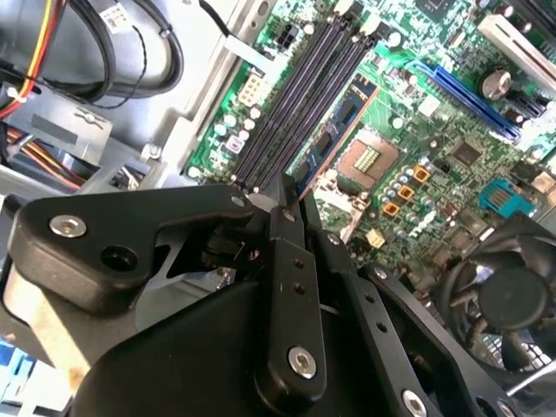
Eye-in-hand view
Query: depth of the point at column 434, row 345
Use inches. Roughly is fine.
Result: 4 in
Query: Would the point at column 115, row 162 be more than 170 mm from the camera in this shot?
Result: Yes
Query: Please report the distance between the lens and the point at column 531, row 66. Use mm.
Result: 233 mm
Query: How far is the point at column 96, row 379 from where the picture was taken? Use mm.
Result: 52 mm
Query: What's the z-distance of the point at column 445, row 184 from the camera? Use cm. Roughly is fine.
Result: 29 cm
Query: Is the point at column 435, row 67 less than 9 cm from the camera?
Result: No
